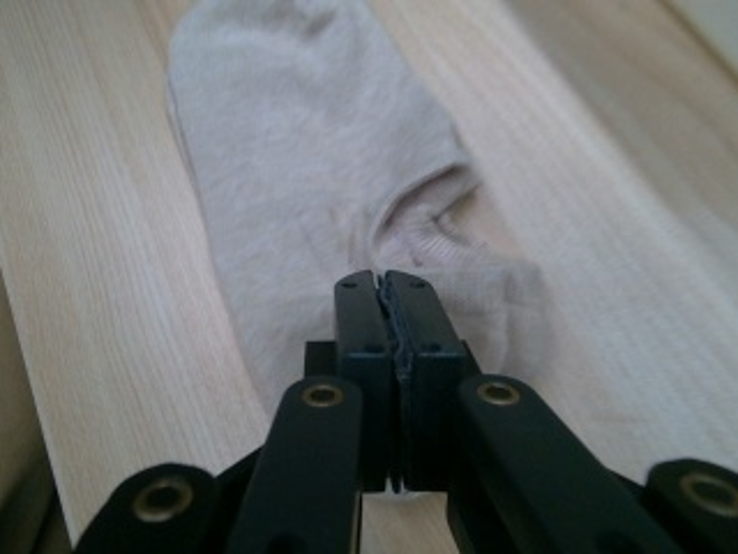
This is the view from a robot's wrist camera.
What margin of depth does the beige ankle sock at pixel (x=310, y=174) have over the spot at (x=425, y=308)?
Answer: approximately 8.6 centimeters
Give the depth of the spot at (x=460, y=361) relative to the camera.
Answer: approximately 6.9 centimeters
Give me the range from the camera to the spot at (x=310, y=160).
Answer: approximately 16.8 centimeters
